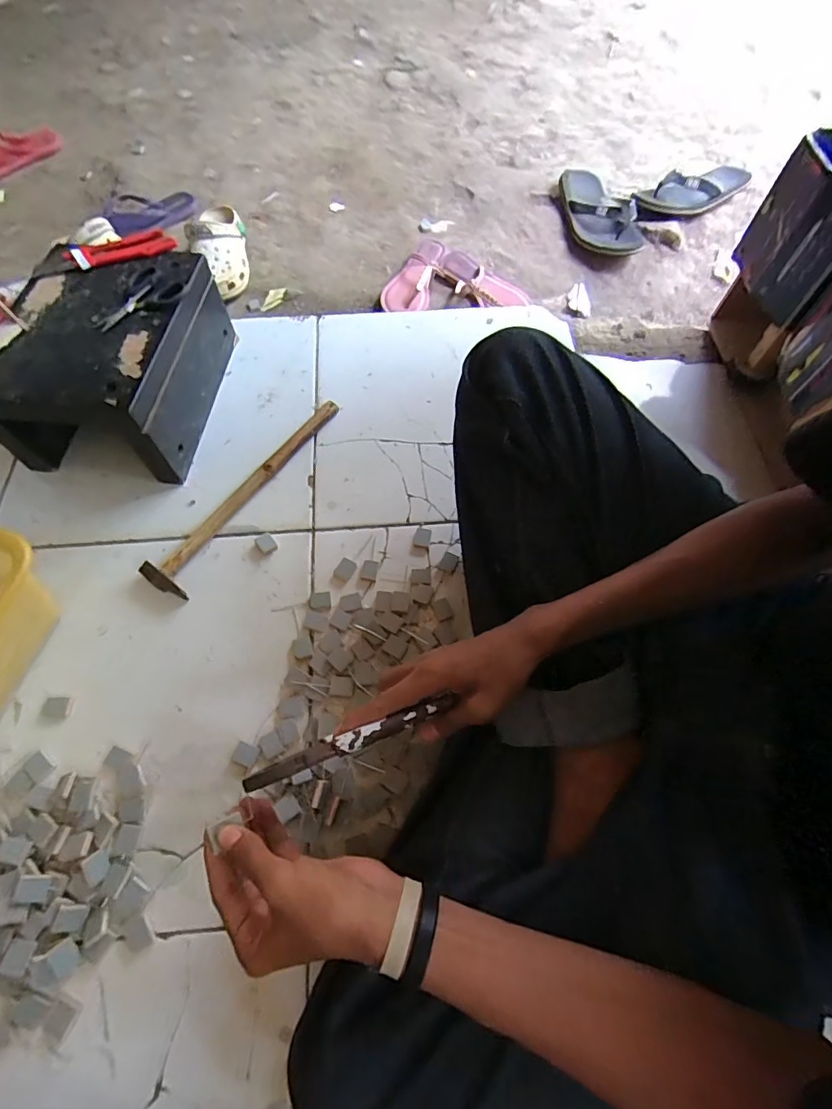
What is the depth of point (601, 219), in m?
0.926
